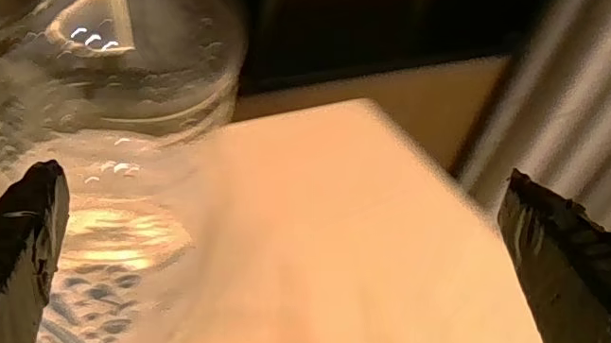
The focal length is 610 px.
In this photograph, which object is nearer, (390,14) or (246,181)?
(246,181)

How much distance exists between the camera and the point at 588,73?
0.63 metres

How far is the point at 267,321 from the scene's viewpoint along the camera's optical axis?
26.7cm

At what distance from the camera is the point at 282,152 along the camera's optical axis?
0.37 m

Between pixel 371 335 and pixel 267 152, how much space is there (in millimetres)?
133

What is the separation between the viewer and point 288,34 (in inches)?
24.08

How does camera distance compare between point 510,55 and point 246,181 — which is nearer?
point 246,181

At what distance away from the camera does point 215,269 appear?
0.28 metres

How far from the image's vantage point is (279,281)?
28.8cm

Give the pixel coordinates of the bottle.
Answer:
(105, 114)

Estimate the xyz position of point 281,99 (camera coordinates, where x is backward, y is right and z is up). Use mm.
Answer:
(-543, -23, 62)

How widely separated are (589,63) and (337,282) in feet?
1.46

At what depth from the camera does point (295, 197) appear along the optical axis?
336 mm

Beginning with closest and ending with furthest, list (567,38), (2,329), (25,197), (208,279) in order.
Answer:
(2,329) → (25,197) → (208,279) → (567,38)

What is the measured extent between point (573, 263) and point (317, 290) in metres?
0.19

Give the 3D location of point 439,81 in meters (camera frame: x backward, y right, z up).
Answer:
(-0.701, 0.143, 0.097)

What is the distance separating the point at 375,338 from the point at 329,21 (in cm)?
44.8

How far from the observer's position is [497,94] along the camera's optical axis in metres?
0.79
